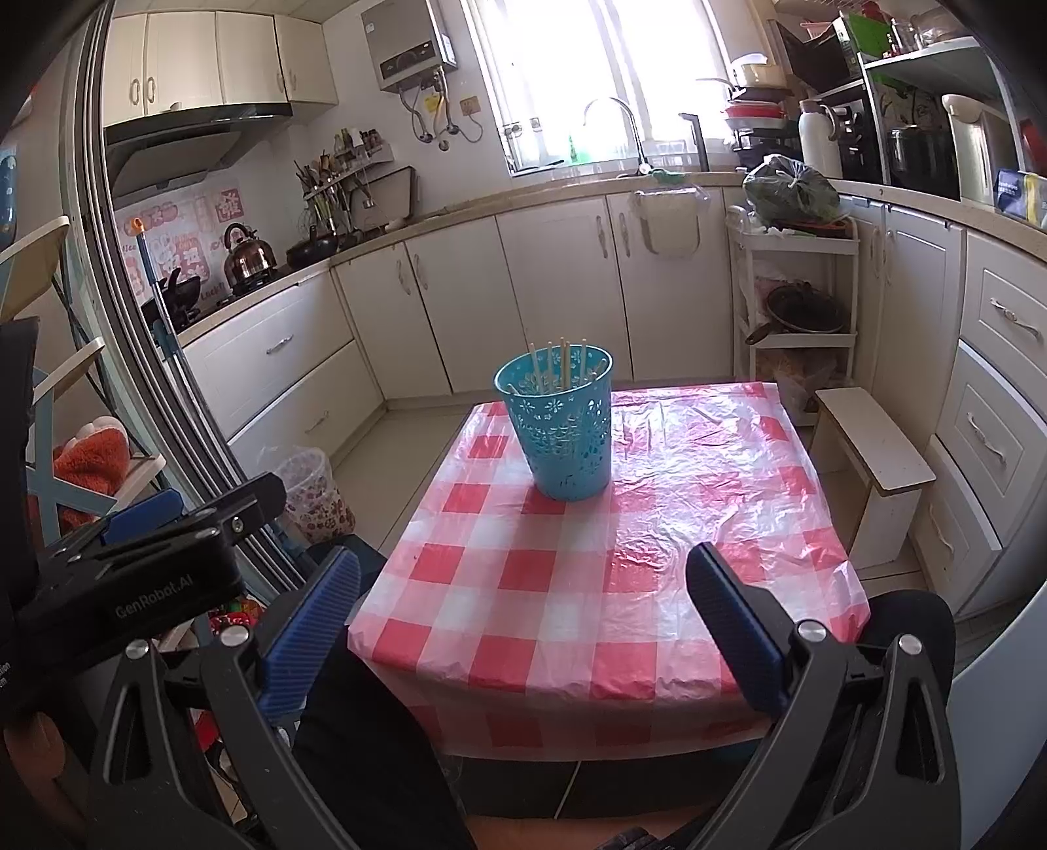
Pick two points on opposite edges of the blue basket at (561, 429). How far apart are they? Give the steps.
Physical span ≈ 10.9 cm
Opposite edges: (512, 423), (610, 423)
Span in the image = 610 - 512 = 98 px
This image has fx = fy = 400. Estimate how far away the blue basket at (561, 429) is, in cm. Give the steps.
Depth = focal length * physical span / span in the image = 400 * 10.9 / 98 = 44.5 cm
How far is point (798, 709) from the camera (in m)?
0.047
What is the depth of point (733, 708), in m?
0.249
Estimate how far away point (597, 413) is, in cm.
42.7
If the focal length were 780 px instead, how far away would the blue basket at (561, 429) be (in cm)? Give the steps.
Depth = focal length * physical span / span in the image = 780 * 10.9 / 98 = 86.8 cm
